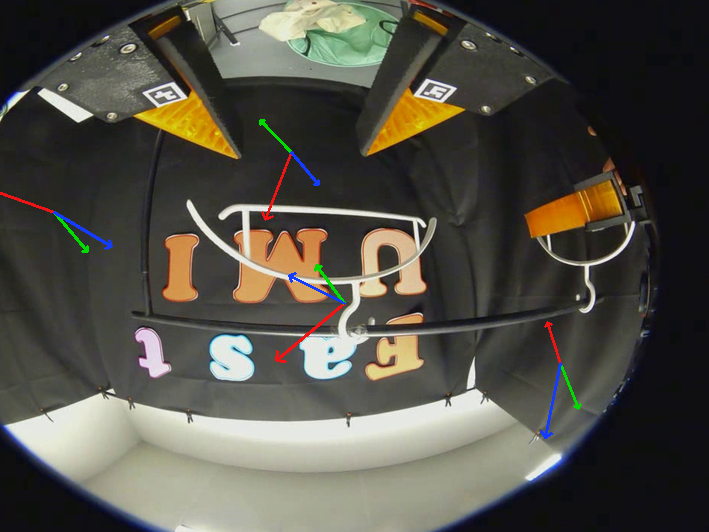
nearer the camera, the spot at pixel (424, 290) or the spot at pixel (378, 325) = the spot at pixel (378, 325)
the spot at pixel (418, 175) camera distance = 113 cm
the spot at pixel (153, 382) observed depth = 71 cm
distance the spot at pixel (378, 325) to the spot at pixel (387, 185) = 88 cm
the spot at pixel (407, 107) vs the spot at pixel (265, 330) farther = the spot at pixel (265, 330)
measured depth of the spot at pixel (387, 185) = 102 cm
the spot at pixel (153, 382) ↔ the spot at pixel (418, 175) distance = 177 cm
